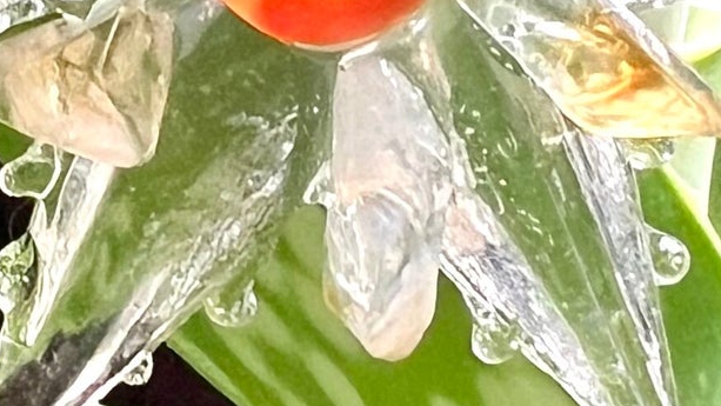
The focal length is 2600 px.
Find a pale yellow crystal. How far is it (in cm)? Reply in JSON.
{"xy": [385, 206], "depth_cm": 14.2}
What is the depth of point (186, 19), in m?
0.145
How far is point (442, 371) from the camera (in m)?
0.156
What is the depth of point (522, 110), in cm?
14.6
